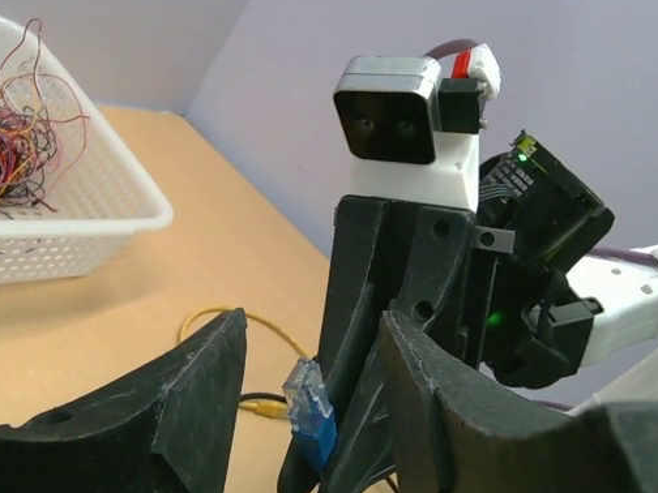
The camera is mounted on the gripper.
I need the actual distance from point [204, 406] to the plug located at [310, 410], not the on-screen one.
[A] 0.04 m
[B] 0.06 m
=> [B]
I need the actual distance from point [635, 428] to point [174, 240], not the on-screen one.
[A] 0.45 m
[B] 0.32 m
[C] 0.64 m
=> [C]
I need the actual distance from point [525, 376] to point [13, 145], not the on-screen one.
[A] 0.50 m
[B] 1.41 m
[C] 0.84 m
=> [A]
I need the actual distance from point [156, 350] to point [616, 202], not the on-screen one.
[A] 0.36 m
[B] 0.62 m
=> [B]
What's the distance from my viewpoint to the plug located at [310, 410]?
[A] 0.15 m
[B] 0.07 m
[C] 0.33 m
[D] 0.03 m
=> [A]
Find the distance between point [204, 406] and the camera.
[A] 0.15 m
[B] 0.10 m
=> [B]
